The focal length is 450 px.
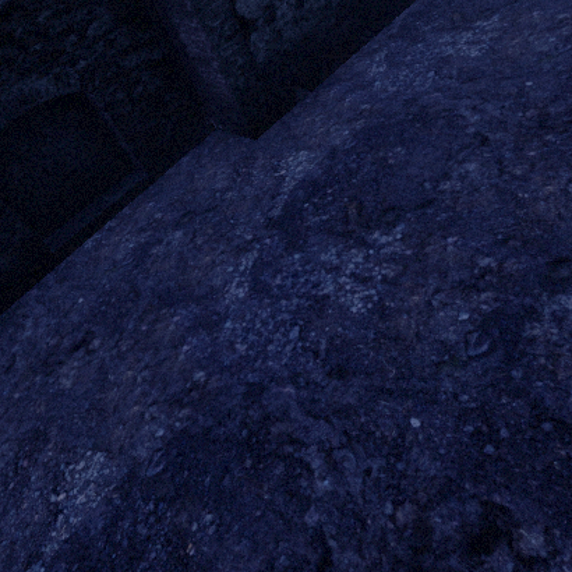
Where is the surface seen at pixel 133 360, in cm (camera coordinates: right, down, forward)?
(-125, 59, 363)

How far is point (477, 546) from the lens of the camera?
221cm

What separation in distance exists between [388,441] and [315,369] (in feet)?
2.11

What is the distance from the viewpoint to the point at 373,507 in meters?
2.44

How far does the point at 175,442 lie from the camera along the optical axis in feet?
10.0

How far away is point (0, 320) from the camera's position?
463 centimetres

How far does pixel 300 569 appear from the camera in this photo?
7.81 feet

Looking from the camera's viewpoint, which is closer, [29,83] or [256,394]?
[256,394]

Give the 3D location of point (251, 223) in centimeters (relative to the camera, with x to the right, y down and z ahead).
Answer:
(-33, -60, 418)

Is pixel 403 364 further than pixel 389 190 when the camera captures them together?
No

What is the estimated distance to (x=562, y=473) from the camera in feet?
7.44

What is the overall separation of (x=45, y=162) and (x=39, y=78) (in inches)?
38.9

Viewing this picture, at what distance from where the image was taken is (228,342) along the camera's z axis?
11.2 feet

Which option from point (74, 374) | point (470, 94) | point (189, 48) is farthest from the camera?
point (189, 48)

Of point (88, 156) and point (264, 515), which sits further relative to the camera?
point (88, 156)

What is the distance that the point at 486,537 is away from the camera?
222 centimetres

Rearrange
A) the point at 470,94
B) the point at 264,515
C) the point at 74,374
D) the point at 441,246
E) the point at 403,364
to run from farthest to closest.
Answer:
the point at 470,94 > the point at 74,374 > the point at 441,246 > the point at 403,364 > the point at 264,515

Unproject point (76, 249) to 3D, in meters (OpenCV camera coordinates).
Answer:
(-2.43, -0.44, 4.98)

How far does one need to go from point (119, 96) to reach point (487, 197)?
380 cm

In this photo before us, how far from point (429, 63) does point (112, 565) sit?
17.4ft

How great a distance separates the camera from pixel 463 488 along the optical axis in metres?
2.36

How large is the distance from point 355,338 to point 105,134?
3875 mm

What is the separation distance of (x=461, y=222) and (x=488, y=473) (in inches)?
68.6
